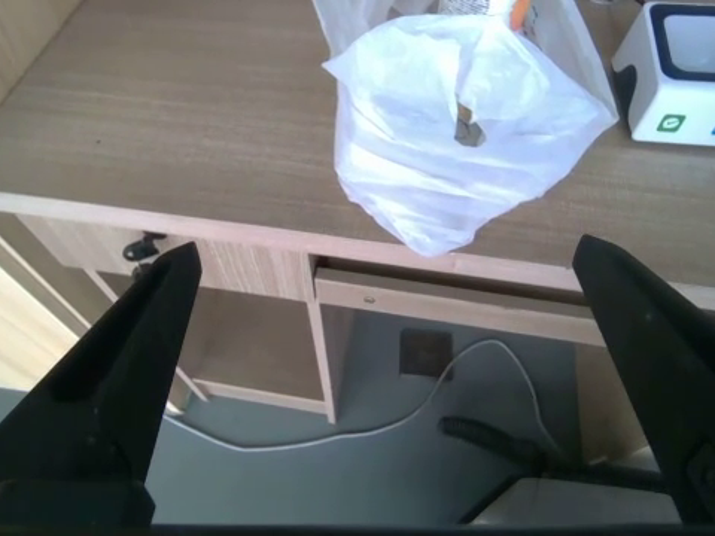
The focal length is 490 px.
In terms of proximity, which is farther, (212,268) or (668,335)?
(212,268)

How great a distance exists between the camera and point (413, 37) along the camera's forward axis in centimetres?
26.5

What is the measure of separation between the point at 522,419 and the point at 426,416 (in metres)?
0.185

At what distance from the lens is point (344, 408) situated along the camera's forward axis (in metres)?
0.971

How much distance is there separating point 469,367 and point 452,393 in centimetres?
7.2

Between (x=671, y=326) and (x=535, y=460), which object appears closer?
(x=671, y=326)

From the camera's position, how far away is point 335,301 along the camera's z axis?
0.494 meters

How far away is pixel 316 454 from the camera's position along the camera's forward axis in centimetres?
92.3

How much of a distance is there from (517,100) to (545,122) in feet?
0.095

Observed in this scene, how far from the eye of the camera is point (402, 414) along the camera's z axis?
966mm

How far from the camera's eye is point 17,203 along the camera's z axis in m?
0.396

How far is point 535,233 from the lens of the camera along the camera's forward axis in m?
0.378

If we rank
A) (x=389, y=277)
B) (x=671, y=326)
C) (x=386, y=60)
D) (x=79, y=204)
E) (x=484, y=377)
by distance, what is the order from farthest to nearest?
1. (x=484, y=377)
2. (x=389, y=277)
3. (x=79, y=204)
4. (x=386, y=60)
5. (x=671, y=326)

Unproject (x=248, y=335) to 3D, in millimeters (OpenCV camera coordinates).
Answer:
(-209, 130, 928)

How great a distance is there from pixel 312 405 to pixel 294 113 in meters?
0.608

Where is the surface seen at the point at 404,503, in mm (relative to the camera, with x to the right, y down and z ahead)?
(83, 425, 880)

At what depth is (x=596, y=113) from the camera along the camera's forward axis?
305 mm

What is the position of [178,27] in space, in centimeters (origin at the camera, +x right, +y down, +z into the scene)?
(-18.9, -25.2, 51.2)

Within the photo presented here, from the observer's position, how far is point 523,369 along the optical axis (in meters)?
1.022

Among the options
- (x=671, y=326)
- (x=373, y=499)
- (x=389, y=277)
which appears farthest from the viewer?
(x=373, y=499)

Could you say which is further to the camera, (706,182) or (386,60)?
(706,182)

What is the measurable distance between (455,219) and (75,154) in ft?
1.051

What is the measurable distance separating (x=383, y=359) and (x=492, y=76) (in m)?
0.812
